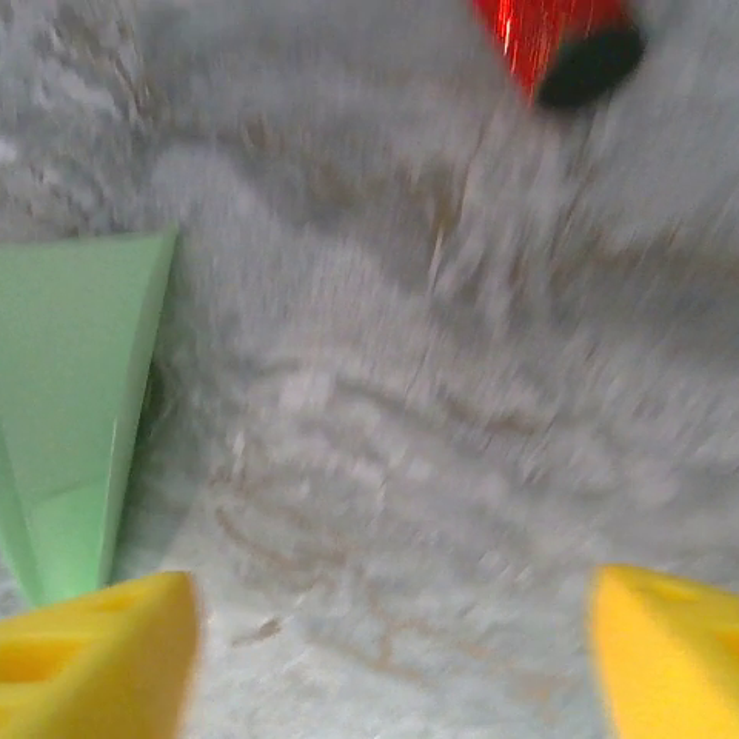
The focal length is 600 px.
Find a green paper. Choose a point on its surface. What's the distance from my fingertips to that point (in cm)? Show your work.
Where the fingertips would meet: pixel (395, 597), depth ≈ 9.3 cm
Green paper: pixel (39, 422), depth ≈ 29.9 cm
Ahead = object depth − fingertip depth = 29.9 − 9.3 = 20.6 cm
Right of the fingertips ≈ -17.6 cm
Down from the fingertips ≈ -0.9 cm
Total distance = √(ahead² + right² + down²) = √(20.6² + (-17.6)² + (-0.9)²) = 27.1 cm
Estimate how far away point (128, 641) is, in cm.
7.3
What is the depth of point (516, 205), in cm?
20.9
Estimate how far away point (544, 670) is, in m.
0.179
